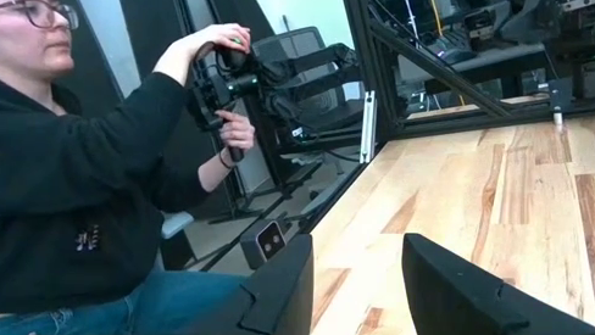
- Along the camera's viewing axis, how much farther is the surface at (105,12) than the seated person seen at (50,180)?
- 2261 mm farther.
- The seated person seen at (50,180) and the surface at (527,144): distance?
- It's about 698 mm.
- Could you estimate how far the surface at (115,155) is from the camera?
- It's 609 mm away.
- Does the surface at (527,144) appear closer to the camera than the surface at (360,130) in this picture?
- yes
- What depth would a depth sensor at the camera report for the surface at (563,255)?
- Looks like 337 mm.
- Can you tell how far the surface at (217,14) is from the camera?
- Estimated at 2746 mm.
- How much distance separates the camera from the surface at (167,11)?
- It's roughly 2623 mm from the lens.
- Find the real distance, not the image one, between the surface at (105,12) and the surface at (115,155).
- Around 2671 mm, point to point.
